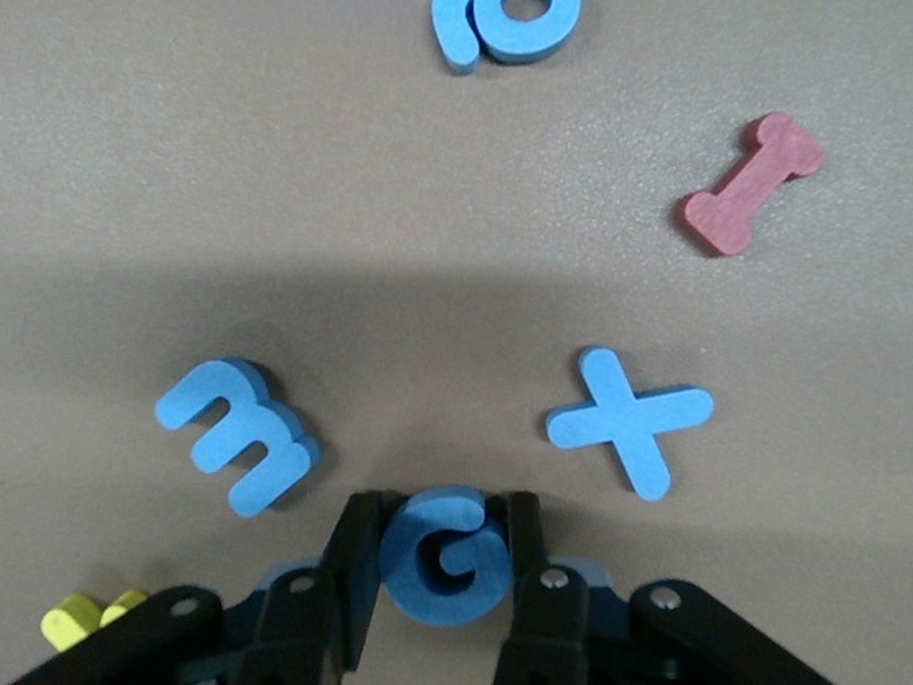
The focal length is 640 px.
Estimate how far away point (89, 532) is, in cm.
16.2
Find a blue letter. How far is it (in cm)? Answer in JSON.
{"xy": [443, 557], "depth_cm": 14.8}
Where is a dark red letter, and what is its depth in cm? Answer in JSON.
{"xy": [753, 185], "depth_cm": 13.7}
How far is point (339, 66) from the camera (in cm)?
14.9
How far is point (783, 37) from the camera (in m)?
0.142
